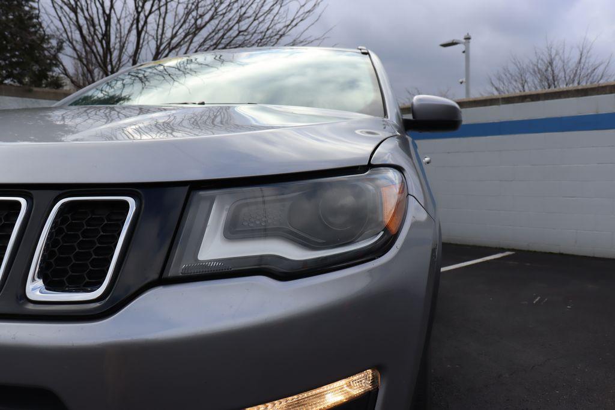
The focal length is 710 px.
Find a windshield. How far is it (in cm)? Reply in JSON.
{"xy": [247, 80], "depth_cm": 247.8}
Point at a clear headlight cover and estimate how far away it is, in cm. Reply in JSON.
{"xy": [291, 225], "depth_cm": 154.8}
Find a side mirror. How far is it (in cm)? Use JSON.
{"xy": [433, 114], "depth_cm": 238.4}
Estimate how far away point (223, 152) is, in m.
1.52
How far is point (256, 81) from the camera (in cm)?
246.6
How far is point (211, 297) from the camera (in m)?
1.44
